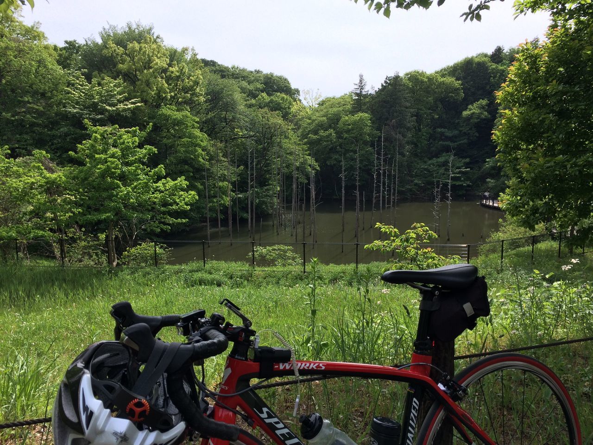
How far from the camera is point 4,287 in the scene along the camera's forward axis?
8711 mm

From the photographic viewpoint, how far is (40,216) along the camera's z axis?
1408cm

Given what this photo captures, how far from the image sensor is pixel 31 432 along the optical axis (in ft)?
7.75

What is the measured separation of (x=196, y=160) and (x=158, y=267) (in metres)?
16.2

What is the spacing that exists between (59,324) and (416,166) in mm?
53385

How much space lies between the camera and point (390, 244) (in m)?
7.33

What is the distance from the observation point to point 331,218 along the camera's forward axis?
44781mm

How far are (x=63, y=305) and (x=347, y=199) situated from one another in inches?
1912

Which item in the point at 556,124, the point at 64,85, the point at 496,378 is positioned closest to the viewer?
the point at 496,378

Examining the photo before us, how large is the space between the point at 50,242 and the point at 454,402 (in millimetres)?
16947

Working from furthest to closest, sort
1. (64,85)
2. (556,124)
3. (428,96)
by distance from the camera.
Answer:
(428,96) > (64,85) > (556,124)

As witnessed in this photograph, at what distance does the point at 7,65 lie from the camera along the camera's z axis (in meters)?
23.9

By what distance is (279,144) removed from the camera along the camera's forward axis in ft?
140

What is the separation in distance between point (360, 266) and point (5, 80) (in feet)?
80.9

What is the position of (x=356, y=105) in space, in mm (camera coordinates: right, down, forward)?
(8645, -16790, 55000)

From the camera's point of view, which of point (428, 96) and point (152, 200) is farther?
point (428, 96)

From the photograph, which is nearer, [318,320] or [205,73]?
[318,320]

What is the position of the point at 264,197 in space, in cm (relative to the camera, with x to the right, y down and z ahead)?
(-339, -265, 4075)

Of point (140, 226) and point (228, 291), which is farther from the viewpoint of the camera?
point (140, 226)

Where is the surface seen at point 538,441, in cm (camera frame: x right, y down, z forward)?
(142, 128, 224)

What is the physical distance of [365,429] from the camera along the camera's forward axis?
2.39 m

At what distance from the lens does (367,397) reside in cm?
260

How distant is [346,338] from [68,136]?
2659 centimetres
